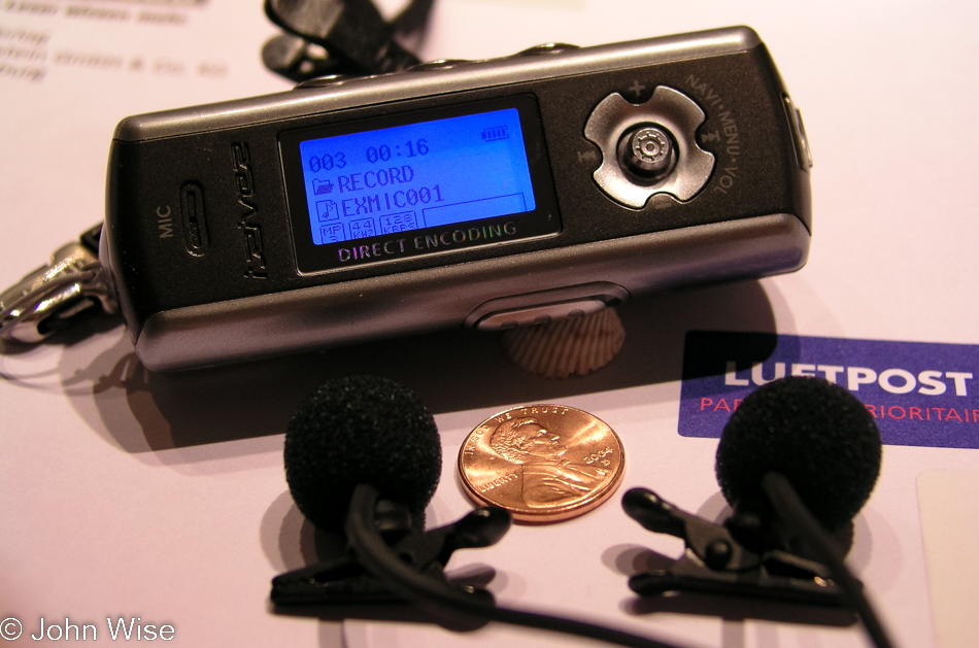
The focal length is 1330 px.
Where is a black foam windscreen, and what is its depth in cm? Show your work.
Position in the image: (802, 447)
Edges: (723, 431), (878, 464)
Apparent span = sqrt((878 - 723)^2 + (464 - 431)^2) = 158 px
Actual span ≈ 1.6 cm
Distance from the camera = focal length * actual span / apparent span = 1330 * 1.6 / 158 = 13.5 cm
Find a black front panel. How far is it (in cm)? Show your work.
Position in the image: (565, 197)
Edges: (111, 233), (786, 130)
Apparent span = sqrt((786 - 111)^2 + (233 - 130)^2) = 683 px
Actual span ≈ 8.4 cm
Distance from the camera = focal length * actual span / apparent span = 1330 * 8.4 / 683 = 16.4 cm
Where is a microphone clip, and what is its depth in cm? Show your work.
Position in the image: (404, 545)
Edges: (270, 597), (509, 520)
Apparent span = sqrt((509 - 270)^2 + (597 - 520)^2) = 251 px
Actual span ≈ 2.7 cm
Distance from the camera = focal length * actual span / apparent span = 1330 * 2.7 / 251 = 14.3 cm
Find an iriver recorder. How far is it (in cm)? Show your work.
Position in the image: (456, 198)
Edges: (100, 254), (806, 146)
Apparent span = sqrt((806 - 100)^2 + (254 - 146)^2) = 714 px
Actual span ≈ 8.8 cm
Distance from the camera = focal length * actual span / apparent span = 1330 * 8.8 / 714 = 16.4 cm
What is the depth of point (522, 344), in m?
0.171
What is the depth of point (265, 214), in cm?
16.3
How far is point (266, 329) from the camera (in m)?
0.162
